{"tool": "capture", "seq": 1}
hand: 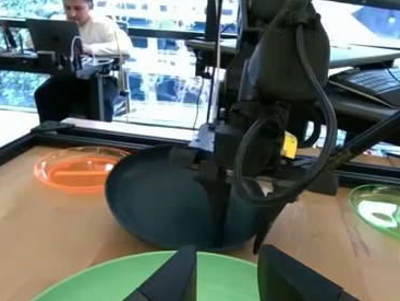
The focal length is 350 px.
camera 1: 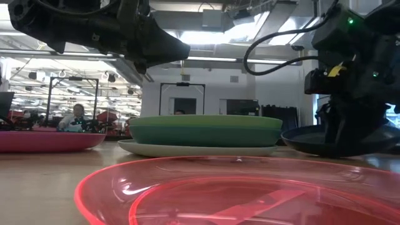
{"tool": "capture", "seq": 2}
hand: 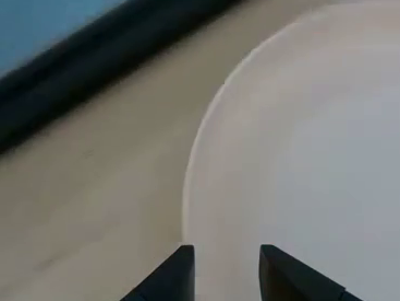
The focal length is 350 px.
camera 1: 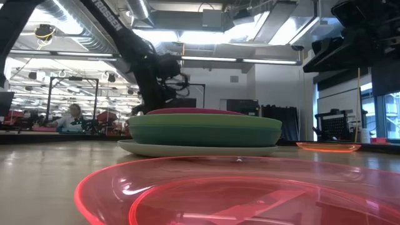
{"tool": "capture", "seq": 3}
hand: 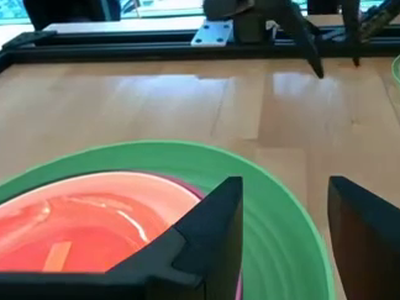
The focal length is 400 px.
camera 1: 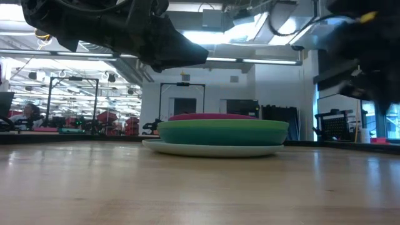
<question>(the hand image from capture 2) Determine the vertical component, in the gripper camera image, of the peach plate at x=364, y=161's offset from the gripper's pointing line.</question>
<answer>Should be 0.017 meters up.</answer>
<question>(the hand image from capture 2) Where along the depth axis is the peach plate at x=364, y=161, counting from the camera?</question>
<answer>Depth: 0.155 meters.</answer>
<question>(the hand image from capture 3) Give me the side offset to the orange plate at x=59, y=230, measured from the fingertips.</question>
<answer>Maybe 0.118 meters to the left.</answer>
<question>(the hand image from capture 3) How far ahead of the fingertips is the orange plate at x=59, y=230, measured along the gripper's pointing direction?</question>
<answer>0.097 meters more.</answer>
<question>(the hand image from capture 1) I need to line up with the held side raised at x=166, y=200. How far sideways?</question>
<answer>0.044 meters to the left.</answer>
